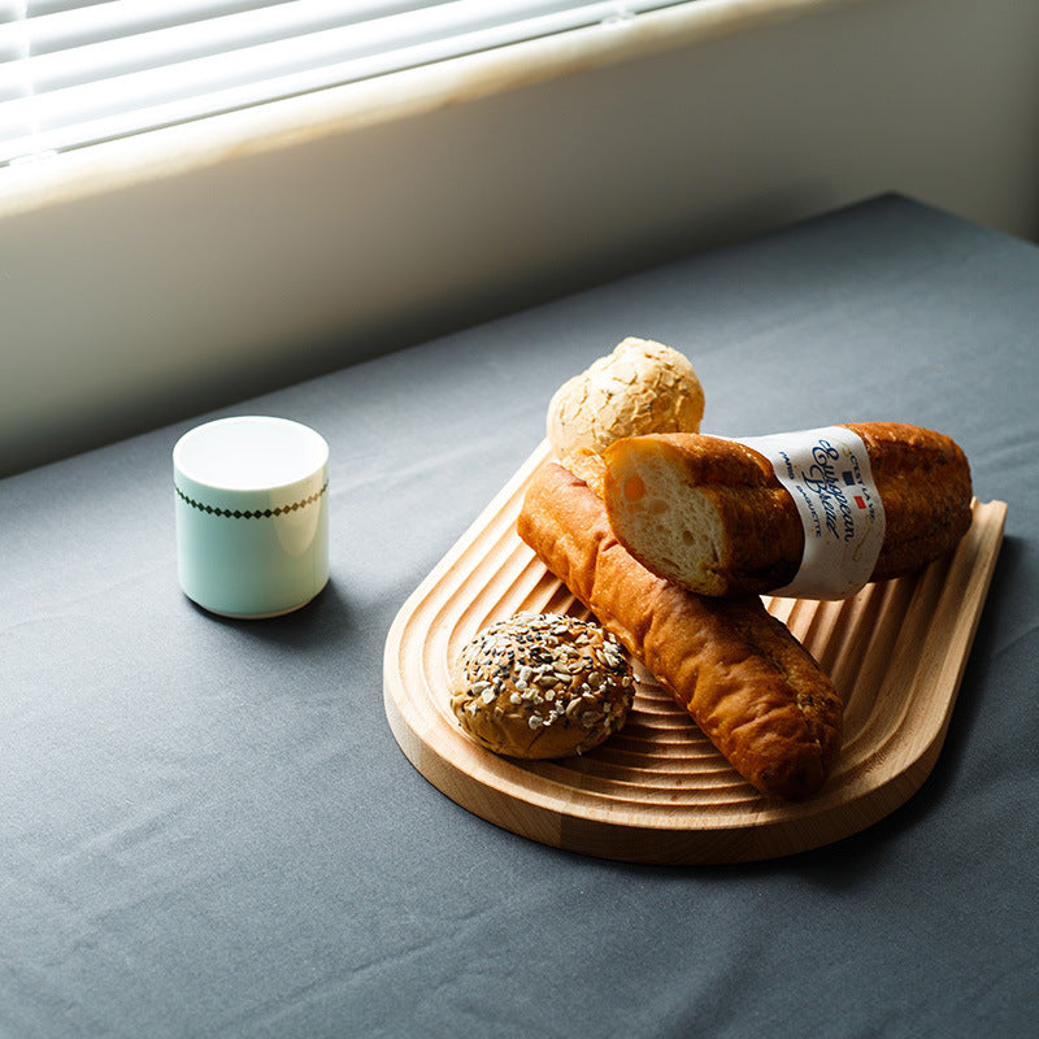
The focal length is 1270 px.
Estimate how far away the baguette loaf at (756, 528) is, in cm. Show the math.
Opposite edges: (608, 517), (973, 496)
Actual span ≈ 24.5 cm
Apparent span = √((973 − 608)² + (517 − 496)²) = 366 px
Distance = focal length × actual span ÷ apparent span = 1270 × 24.5 ÷ 366 = 85.0 cm
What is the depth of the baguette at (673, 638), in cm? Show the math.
Opposite edges: (542, 464), (829, 771)
Actual span ≈ 27.5 cm
Apparent span = √((829 − 542)² + (771 − 464)²) = 420 px
Distance = focal length × actual span ÷ apparent span = 1270 × 27.5 ÷ 420 = 83.2 cm
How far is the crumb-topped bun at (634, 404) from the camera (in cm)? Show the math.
Opposite edges: (546, 421), (701, 386)
Actual span ≈ 13.1 cm
Apparent span = √((701 − 546)² + (421 − 386)²) = 159 px
Distance = focal length × actual span ÷ apparent span = 1270 × 13.1 ÷ 159 = 104.6 cm
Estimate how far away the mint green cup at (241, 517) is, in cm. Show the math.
Opposite edges: (250, 416), (250, 619)
Actual span ≈ 15.2 cm
Apparent span = 619 − 416 = 203 px
Distance = focal length × actual span ÷ apparent span = 1270 × 15.2 ÷ 203 = 95.1 cm
